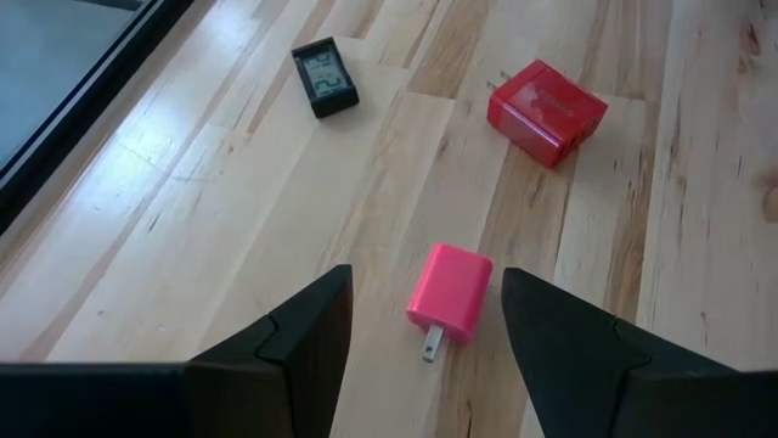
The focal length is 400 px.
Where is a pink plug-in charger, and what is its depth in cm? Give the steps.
Location: (450, 296)
Endpoints: (426, 360), (465, 250)
Span in pixels = sqrt((465 - 426)^2 + (360 - 250)^2) = 117 px
Real span ≈ 5.7 cm
Depth = focal length * real span / span in pixels = 400 * 5.7 / 117 = 19.5 cm
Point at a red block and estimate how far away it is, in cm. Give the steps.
Location: (548, 110)
Endpoints: (501, 85), (583, 140)
Span in pixels = sqrt((583 - 501)^2 + (140 - 85)^2) = 99 px
Real span ≈ 6.1 cm
Depth = focal length * real span / span in pixels = 400 * 6.1 / 99 = 24.6 cm
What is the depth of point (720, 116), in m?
0.252
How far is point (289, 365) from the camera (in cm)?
6.0
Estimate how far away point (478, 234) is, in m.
0.237
